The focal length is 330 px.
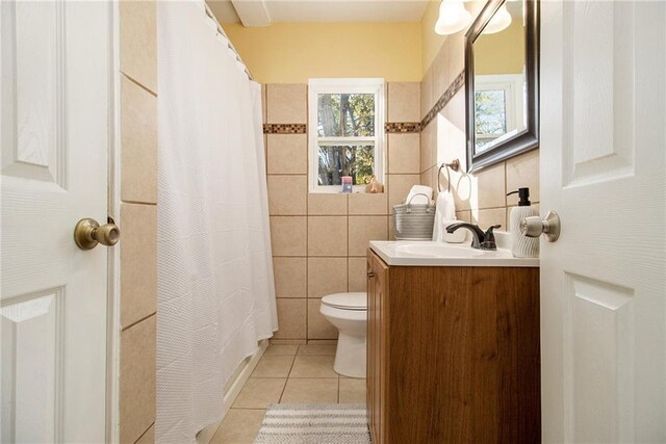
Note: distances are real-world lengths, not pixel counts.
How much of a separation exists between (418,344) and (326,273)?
1663mm

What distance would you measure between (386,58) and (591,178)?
2.23m

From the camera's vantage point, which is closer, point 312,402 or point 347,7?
point 312,402

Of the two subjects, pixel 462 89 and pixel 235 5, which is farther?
pixel 235 5

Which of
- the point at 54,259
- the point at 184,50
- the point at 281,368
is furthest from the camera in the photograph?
the point at 281,368

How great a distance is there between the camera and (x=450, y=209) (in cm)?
168

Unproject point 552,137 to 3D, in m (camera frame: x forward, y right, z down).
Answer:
(0.67, 0.44, -0.17)

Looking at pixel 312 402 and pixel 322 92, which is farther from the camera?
pixel 322 92

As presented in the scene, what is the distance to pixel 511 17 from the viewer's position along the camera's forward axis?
1.16 meters

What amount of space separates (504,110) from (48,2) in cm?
130

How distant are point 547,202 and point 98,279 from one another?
93cm

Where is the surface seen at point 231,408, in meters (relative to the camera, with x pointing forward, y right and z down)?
(1.62, -0.50, 0.91)

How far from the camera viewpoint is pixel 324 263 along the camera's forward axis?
2443 millimetres

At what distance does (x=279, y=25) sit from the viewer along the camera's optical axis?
2.47 meters

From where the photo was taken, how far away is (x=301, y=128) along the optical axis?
246cm

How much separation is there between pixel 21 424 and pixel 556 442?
929 mm

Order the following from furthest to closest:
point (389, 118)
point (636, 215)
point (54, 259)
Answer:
1. point (389, 118)
2. point (54, 259)
3. point (636, 215)

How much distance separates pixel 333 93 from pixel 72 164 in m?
2.16

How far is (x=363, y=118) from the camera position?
2578mm

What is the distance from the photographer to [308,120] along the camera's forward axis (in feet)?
8.07

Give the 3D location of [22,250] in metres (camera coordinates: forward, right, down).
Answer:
(0.50, -0.47, 0.04)

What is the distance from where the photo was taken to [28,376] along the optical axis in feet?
1.71

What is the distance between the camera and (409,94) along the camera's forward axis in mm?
2432
